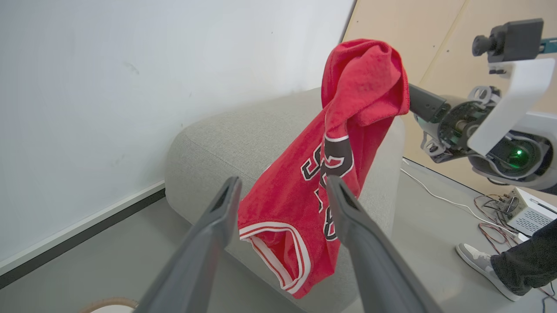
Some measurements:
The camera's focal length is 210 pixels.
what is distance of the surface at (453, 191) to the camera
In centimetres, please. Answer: It's 135.2 centimetres away.
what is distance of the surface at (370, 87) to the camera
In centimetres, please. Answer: It's 16.9 centimetres away.
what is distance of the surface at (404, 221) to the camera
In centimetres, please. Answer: It's 100.0 centimetres away.
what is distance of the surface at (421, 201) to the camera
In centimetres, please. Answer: It's 117.7 centimetres away.
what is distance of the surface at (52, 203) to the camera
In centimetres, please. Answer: It's 44.7 centimetres away.
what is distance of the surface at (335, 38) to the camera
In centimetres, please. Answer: It's 137.6 centimetres away.
